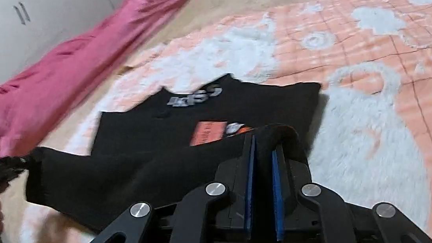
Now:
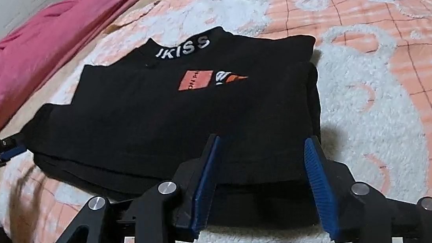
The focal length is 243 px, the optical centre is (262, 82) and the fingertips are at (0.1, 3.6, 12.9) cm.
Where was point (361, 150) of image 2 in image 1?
[367, 197]
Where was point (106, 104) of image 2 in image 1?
[125, 154]
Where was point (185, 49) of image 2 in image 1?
[197, 98]
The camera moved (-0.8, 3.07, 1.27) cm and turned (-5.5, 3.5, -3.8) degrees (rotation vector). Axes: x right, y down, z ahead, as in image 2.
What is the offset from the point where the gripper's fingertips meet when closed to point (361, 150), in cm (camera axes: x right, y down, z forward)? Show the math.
In image 1: (367, 197)
Lens distortion: too large to triangulate
Estimated depth: about 17.7 cm
Right of the camera: about 7.9 cm
Down from the camera: about 5.5 cm
From the fingertips = (right, down, depth) - fingertips = (7.9, 5.5, 17.7) - (0.1, 3.6, 12.9) = (7.8, 1.9, 4.8) cm
Between the fingers? no
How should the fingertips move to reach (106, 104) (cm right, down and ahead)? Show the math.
In image 1: (125, 154)
Lens distortion: too large to triangulate
Estimated depth: about 28.3 cm
Right of the camera: about -21.6 cm
Down from the camera: about 3.0 cm
From the fingertips = (right, down, depth) - fingertips = (-21.6, 3.0, 28.3) - (0.1, 3.6, 12.9) = (-21.7, -0.6, 15.4) cm
Between the fingers? no
